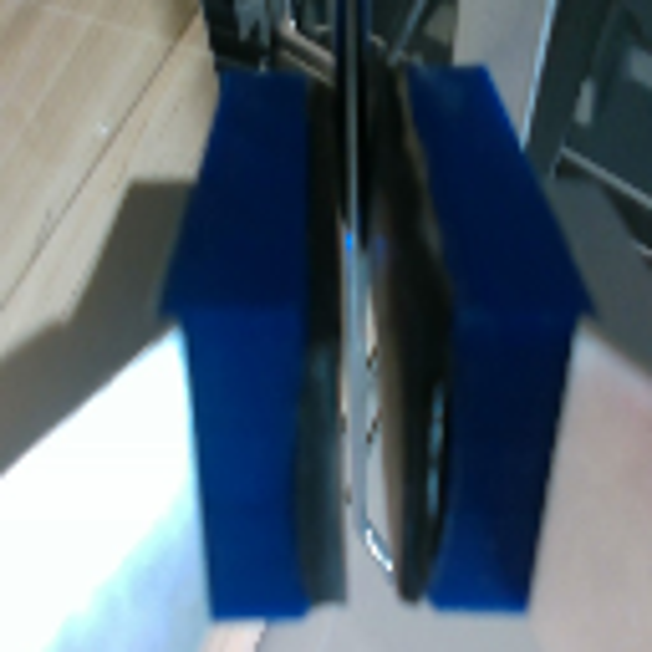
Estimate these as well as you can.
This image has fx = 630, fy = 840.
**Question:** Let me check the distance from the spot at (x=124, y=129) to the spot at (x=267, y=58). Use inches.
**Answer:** roughly 2.2 inches

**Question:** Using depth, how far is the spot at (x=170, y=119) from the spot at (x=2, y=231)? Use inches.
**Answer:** About 2.7 inches.

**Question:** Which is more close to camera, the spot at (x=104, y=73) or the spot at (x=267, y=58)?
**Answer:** That would be the spot at (x=104, y=73).

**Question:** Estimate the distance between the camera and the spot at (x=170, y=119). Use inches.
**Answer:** 8.7 inches.

